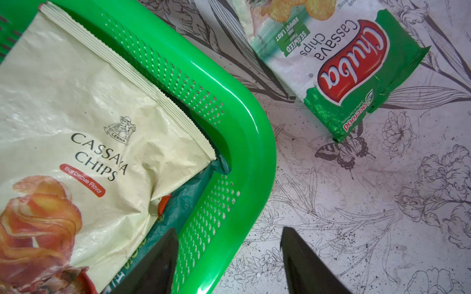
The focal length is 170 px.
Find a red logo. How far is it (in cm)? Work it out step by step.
Pixel: (349, 68)
Endpoints: (339, 51), (371, 76)
Apparent span = √((371 − 339)² + (76 − 51)²) = 41 px
True span ≈ 5.1 cm
Distance from the camera = focal length × true span ÷ apparent span = 170 × 5.1 ÷ 41 = 21.1 cm
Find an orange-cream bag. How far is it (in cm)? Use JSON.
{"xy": [102, 146], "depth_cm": 17.4}
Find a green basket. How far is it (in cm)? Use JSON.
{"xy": [226, 110], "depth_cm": 14.6}
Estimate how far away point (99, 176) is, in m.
0.180
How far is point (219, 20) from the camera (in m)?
0.228
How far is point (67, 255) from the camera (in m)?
0.154
